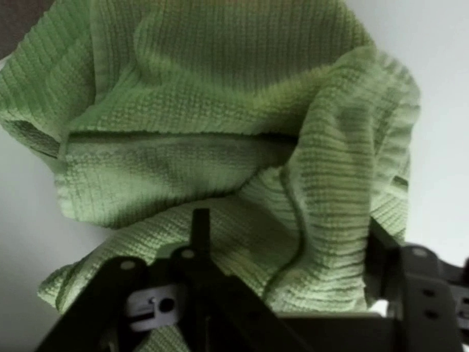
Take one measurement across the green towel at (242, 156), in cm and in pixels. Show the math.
Real size: about 18.5 cm
Edges: (40, 156), (408, 156)
Apparent size = 408 - 40 = 368 px
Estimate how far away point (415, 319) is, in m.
0.09
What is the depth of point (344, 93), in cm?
14.1
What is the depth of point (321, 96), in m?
0.14
